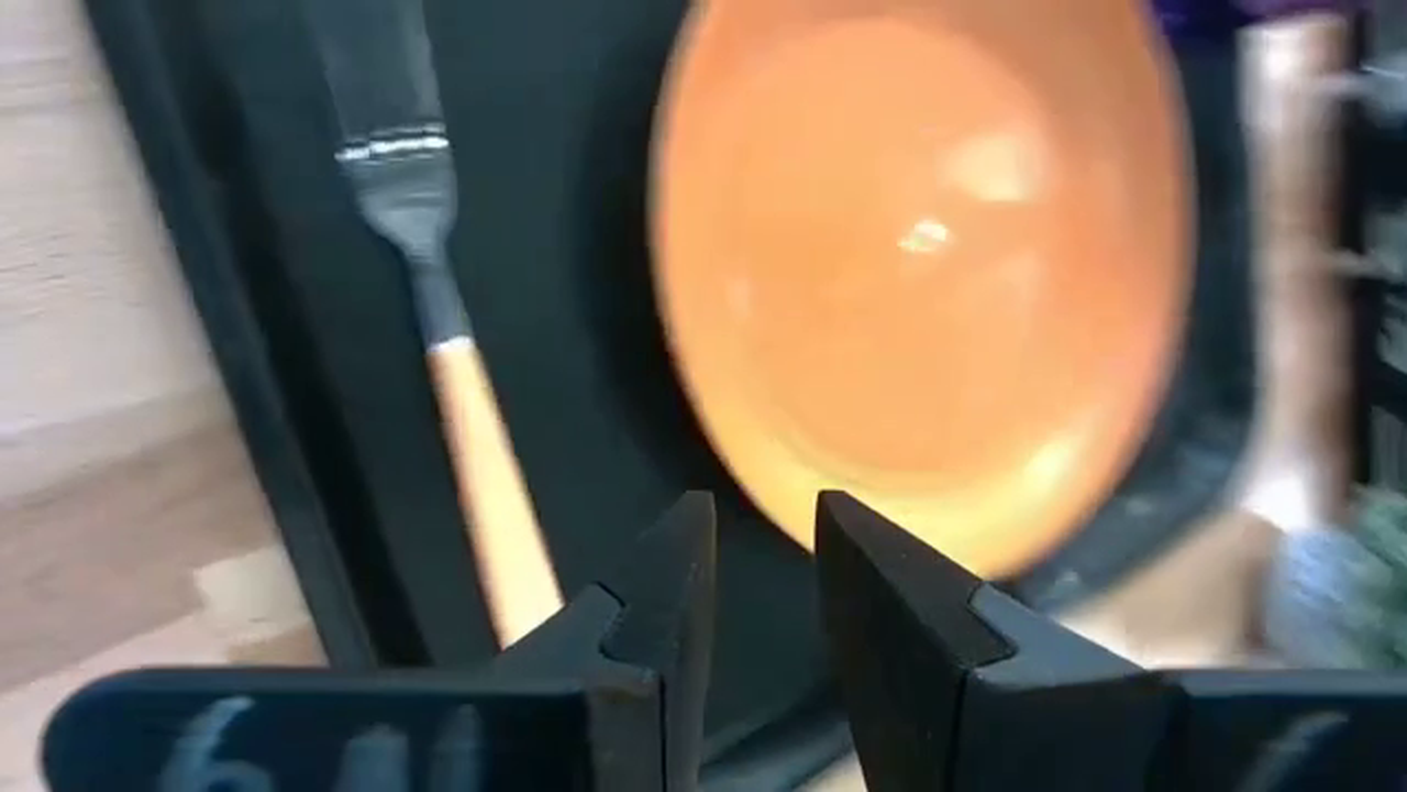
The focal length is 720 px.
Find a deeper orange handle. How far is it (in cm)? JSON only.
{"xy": [515, 573], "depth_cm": 20.5}
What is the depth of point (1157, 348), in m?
0.300
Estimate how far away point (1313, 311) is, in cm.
44.1
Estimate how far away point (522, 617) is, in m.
0.207
